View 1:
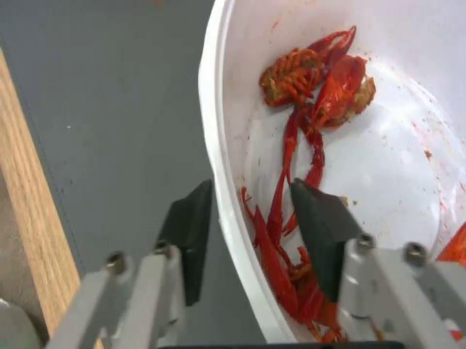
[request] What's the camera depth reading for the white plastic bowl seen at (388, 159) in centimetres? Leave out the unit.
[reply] 17.5
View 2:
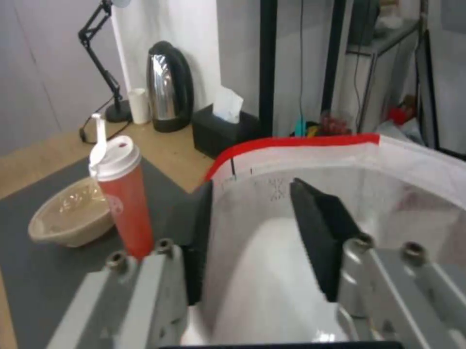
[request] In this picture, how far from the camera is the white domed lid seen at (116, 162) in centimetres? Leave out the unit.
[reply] 40.3
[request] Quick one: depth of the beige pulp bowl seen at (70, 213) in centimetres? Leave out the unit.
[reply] 56.8
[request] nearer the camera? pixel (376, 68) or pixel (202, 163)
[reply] pixel (202, 163)
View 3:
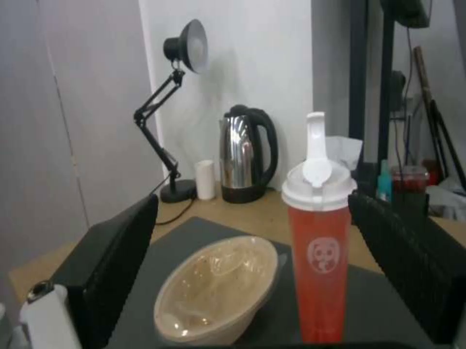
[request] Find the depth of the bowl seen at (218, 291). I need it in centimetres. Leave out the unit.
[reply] 41.0
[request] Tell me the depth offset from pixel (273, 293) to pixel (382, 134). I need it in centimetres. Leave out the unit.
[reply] 72.5
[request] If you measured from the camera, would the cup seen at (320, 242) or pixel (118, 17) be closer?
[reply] cup seen at (320, 242)
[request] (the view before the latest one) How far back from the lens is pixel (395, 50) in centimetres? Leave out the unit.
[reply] 169.3
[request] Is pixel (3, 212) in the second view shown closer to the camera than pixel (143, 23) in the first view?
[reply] no
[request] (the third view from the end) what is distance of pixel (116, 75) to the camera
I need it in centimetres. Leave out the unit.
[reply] 18.2
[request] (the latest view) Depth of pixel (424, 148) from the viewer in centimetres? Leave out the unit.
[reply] 244.6
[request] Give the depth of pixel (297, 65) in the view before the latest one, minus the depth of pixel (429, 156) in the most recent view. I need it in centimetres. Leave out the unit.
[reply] -135.3
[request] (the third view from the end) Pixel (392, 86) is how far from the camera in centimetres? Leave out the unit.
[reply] 18.7
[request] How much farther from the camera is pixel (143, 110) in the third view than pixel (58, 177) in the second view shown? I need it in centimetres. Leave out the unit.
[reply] 15.0
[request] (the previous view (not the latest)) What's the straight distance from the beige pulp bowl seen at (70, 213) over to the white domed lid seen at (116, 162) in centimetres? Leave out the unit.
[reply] 27.0
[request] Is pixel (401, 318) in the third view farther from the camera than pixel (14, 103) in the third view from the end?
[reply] yes
